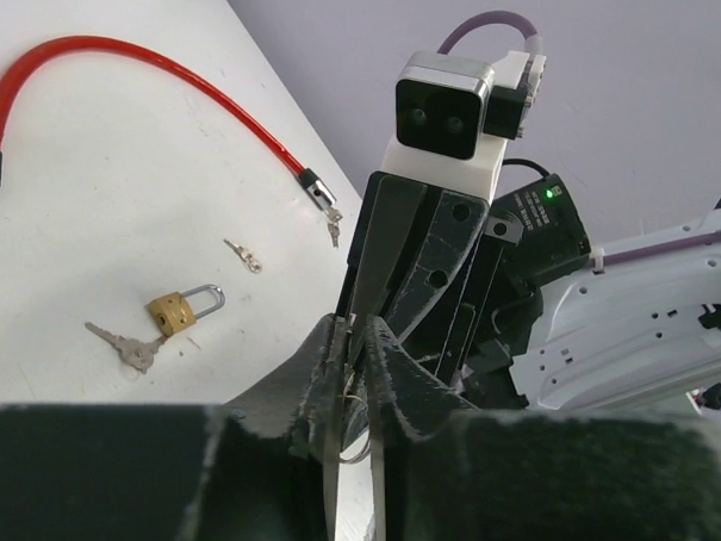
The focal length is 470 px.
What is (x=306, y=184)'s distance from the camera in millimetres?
641

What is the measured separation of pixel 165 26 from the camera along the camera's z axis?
56.3cm

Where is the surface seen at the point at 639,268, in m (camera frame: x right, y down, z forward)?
(0.214, -0.001, 0.359)

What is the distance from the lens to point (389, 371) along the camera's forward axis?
0.321ft

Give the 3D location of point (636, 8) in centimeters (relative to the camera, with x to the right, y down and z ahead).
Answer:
(37.7, -35.6, 63.4)

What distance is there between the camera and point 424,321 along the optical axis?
0.226 m

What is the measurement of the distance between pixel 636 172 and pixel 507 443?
2.612ft

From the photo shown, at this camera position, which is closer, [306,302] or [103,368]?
[103,368]

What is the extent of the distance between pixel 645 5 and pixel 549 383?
21.08 inches

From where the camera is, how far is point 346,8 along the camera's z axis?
74.2cm

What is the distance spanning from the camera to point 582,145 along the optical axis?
710 millimetres

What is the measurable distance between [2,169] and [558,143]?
2.280 feet

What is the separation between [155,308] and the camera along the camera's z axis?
1.143 feet

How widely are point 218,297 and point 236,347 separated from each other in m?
0.048

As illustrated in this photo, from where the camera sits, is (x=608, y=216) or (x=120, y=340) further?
(x=608, y=216)

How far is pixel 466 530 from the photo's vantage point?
0.034m

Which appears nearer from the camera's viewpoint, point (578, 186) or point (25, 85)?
point (25, 85)

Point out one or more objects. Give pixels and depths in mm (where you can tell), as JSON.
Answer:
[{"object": "tiny key", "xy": [246, 256], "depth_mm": 474}, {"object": "loose key", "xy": [123, 343], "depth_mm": 319}, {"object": "smaller brass padlock", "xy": [184, 310], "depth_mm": 363}, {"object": "red cable lock", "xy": [156, 62]}]
